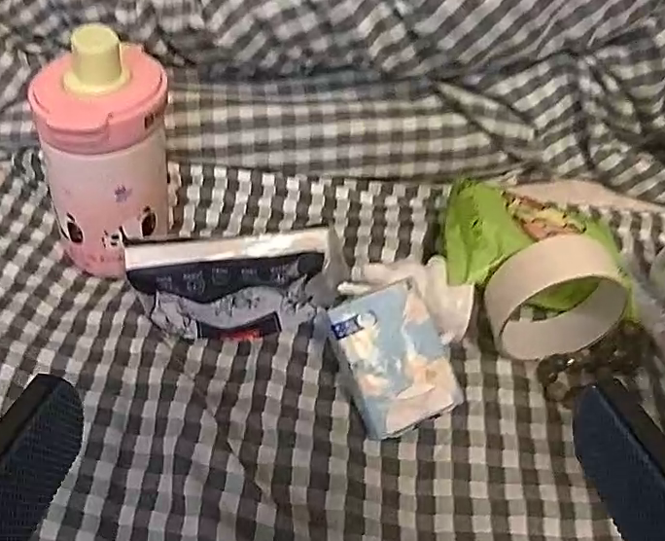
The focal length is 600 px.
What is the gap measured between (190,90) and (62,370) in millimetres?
224

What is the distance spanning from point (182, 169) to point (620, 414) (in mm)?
397

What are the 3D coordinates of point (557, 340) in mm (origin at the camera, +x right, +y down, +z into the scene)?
(141, 46, 357)

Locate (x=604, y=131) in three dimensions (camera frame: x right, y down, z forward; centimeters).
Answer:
(22.2, -10.8, 44.3)

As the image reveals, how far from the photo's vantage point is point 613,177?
460mm

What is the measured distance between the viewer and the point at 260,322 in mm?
349

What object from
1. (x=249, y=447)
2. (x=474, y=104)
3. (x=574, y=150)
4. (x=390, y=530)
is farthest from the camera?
(x=574, y=150)

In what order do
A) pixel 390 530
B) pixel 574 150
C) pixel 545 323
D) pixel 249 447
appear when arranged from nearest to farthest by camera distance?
pixel 390 530, pixel 249 447, pixel 545 323, pixel 574 150

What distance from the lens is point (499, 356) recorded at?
13.83 inches

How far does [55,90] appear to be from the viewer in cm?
30.2

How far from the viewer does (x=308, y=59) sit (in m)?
0.40

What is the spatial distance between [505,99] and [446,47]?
8.0cm

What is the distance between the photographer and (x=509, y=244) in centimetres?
34.2

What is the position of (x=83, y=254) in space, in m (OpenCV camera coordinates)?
(-0.167, -0.008, 0.377)

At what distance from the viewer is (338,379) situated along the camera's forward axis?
0.34m

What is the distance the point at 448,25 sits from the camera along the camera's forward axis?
361mm

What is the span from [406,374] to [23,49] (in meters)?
0.39

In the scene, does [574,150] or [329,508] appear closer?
[329,508]

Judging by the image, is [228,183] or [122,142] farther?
[228,183]

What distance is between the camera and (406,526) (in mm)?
276

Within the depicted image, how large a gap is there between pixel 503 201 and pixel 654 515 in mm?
315

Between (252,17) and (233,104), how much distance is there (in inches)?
2.87

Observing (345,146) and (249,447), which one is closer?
(249,447)
